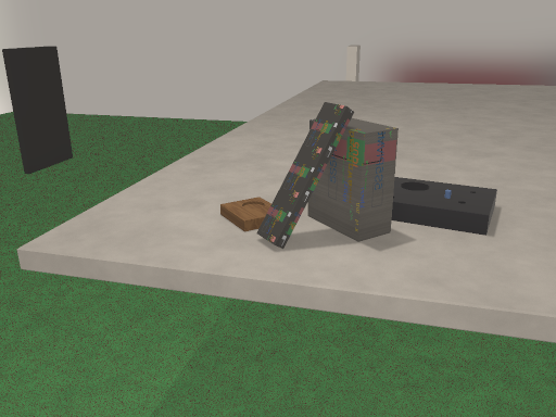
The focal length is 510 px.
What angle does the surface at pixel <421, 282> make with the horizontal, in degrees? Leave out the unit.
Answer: 0
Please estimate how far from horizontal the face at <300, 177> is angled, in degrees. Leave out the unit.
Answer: 57
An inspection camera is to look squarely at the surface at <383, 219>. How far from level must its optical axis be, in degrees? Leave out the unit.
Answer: 0
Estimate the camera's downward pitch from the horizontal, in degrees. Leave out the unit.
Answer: 20
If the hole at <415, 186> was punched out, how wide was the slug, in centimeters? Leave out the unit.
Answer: 4.3
